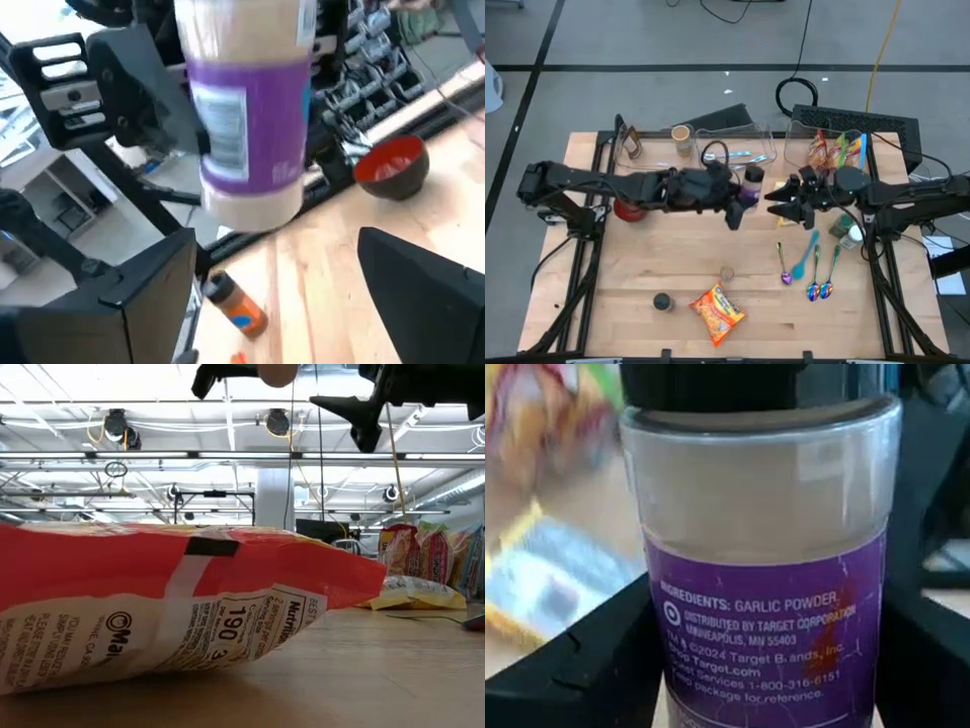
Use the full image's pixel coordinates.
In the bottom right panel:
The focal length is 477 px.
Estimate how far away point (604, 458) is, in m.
0.55
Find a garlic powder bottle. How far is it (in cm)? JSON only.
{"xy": [759, 512], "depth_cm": 6.5}
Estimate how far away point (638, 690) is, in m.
0.08
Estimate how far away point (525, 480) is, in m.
0.47
